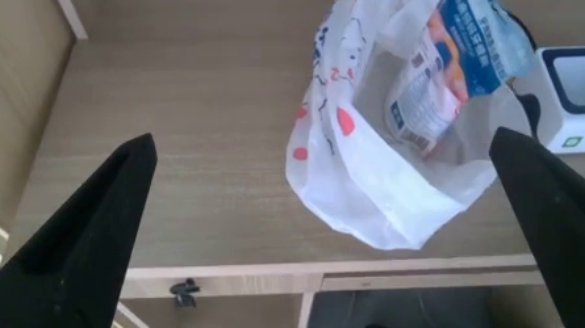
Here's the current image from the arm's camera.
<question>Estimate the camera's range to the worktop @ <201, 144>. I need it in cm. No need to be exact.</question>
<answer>46 cm</answer>
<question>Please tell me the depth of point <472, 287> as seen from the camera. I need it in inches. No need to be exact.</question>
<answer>42 in</answer>
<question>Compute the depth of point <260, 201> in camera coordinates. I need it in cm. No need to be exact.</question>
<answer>43 cm</answer>
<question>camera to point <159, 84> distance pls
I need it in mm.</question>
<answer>510 mm</answer>
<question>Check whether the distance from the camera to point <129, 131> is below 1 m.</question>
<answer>yes</answer>
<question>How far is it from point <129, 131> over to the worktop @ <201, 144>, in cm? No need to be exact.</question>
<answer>8 cm</answer>
